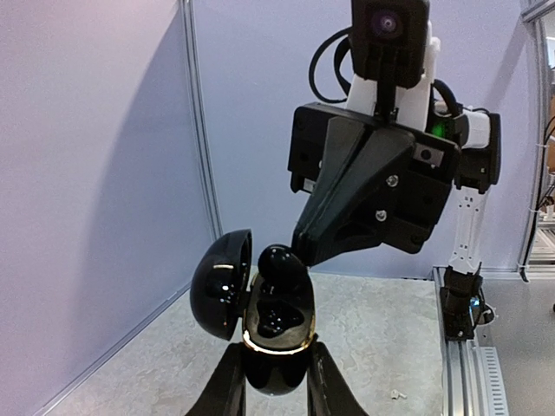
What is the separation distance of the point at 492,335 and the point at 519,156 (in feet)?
1.523

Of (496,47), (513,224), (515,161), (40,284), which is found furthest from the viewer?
(513,224)

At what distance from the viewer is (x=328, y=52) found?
2.333ft

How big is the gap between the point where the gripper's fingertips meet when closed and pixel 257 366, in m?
0.015

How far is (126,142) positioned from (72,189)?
0.196m

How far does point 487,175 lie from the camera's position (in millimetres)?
409

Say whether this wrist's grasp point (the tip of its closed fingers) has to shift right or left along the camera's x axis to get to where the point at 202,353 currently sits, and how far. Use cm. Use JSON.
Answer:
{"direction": "left", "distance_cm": 16.3}

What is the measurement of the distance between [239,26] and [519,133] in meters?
0.859

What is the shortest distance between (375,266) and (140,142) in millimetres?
764

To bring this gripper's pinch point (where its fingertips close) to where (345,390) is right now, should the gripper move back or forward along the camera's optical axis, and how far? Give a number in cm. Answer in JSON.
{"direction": "back", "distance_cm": 2.8}

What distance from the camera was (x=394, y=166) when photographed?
0.131 m

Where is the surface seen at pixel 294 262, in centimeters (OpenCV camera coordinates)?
(0.7, 2.1, 10.3)

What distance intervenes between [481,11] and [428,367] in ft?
2.773

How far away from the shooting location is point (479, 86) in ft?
1.922

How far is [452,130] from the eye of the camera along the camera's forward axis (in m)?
0.232

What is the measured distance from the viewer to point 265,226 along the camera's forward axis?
975mm

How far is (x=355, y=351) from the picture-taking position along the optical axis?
0.551 metres

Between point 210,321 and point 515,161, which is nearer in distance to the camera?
point 210,321

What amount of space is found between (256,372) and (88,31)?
0.760m

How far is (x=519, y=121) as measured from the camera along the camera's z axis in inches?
22.24

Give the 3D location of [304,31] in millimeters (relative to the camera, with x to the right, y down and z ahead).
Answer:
(83, -480, 723)

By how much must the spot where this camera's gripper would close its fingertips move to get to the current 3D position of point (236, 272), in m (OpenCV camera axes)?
(-0.013, -0.031, -0.001)

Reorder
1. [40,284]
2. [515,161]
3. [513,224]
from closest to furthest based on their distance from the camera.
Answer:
[40,284]
[515,161]
[513,224]

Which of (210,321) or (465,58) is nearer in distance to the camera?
(210,321)

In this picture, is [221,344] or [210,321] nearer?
[210,321]

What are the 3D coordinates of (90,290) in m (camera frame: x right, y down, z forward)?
(-0.426, 0.200, 0.572)

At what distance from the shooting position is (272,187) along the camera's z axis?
0.918m
